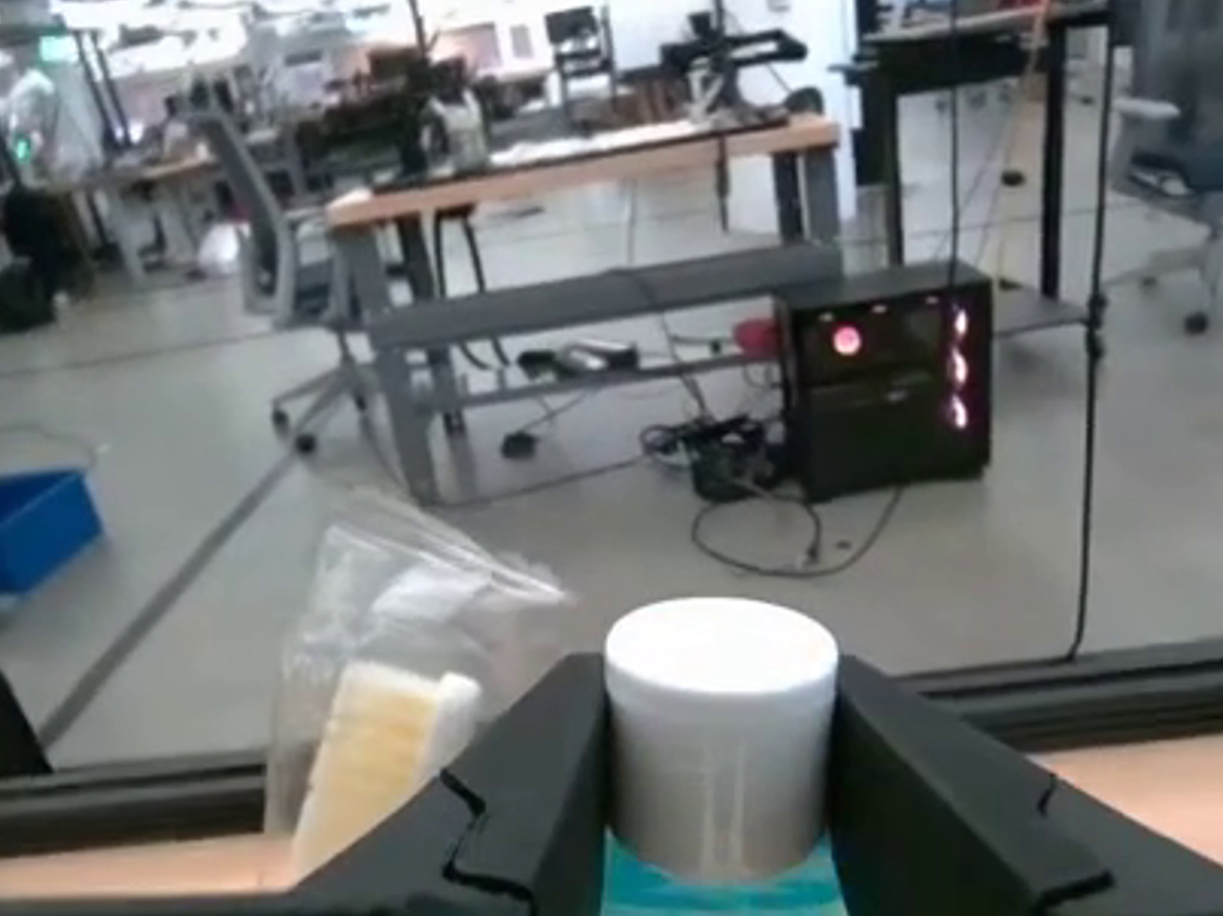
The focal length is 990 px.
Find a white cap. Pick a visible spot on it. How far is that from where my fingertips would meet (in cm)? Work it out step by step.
Where the fingertips would meet: pixel (712, 691), depth: about 11.0 cm
White cap: pixel (717, 659), depth: about 9.5 cm
Forward = object depth - fingertip depth = 9.5 - 11.0 = -1.5 cm
Right of the fingertips: about -0.1 cm
Down from the fingertips: about -0.6 cm
Straight-line distance = sqrt(forward^2 + right^2 + down^2) = sqrt((-1.5)^2 + (-0.1)^2 + (-0.6)^2) = 1.6 cm
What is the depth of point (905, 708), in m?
0.09
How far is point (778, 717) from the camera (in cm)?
9.0
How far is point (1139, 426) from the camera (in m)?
2.17
